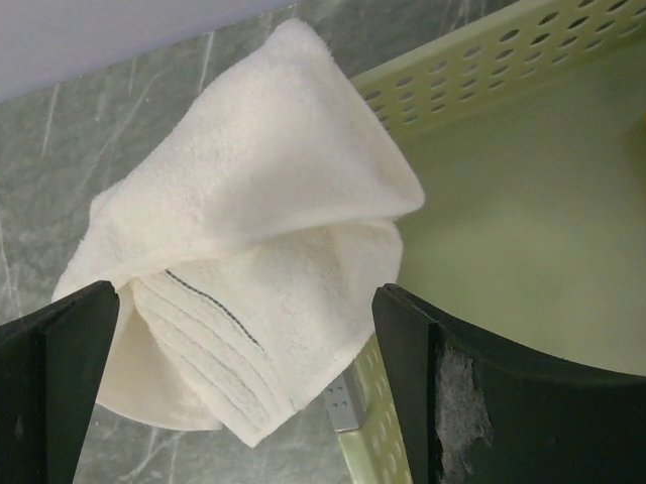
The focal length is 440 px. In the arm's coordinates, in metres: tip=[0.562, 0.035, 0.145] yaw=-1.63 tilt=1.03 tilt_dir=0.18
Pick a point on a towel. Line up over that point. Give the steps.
Towel: at (242, 242)
Spot straight below the gripper: (283, 293)
Error right in the picture ≈ -0.015 m
Error up in the picture ≈ 0.022 m
Picture right, in the arm's axes = (cos(yaw), sin(yaw)) = (cos(-1.63), sin(-1.63)) = (-0.059, -0.998)
Picture up, in the arm's axes = (-sin(yaw), cos(yaw)) = (0.998, -0.059)
Move = error right * picture right + error up * picture up = -0.015 * (-0.059, -0.998) + 0.022 * (0.998, -0.059) = (0.023, 0.014) m
Goal = tip + move = (0.562, 0.035) + (0.023, 0.014) = (0.585, 0.049) m
Length of the move = sqrt(0.023^2 + 0.014^2) = 0.027 m
Lined up before moving (within 0.02 m)? 0.027 >= 0.02, so no
